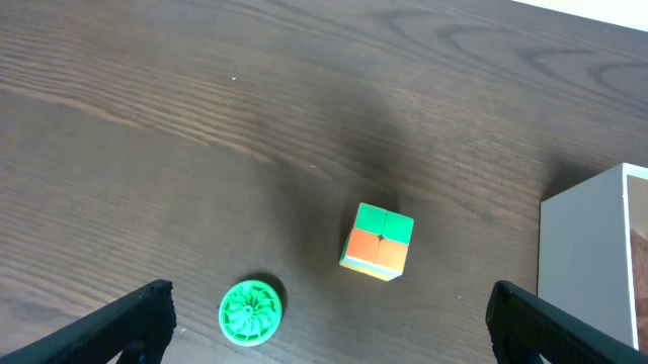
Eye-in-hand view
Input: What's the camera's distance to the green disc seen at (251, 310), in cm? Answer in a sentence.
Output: The green disc seen at (251, 310) has a depth from the camera of 27.2 cm.
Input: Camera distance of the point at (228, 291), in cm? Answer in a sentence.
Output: Along the camera's viewing axis, the point at (228, 291) is 29.9 cm out.
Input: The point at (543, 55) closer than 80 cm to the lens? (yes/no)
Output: yes
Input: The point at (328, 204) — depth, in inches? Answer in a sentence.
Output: The point at (328, 204) appears at a camera distance of 13.2 in.
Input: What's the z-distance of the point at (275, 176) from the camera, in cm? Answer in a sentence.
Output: In camera coordinates, the point at (275, 176) has a depth of 34.4 cm.
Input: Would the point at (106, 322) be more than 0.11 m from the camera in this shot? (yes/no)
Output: no
